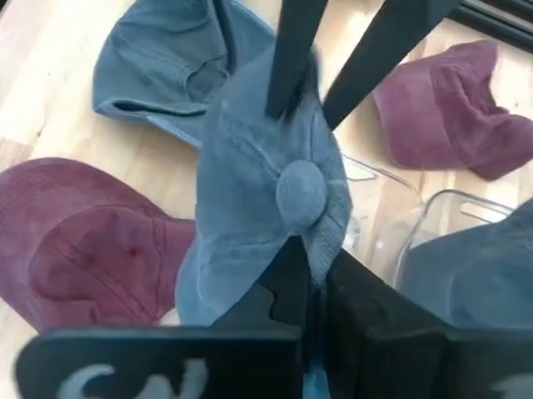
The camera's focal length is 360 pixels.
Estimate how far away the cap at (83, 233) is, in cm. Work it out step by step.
True span: about 14.8 cm
Opposite edges: (32, 324), (114, 178)
Apparent span = sqrt((114 - 32)^2 + (324 - 178)^2) = 167 px
Distance from the camera = focal length * true span / apparent span = 360 * 14.8 / 167 = 31.9 cm
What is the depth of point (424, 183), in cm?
45.4
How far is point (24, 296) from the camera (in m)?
0.299
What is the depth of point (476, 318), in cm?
26.8
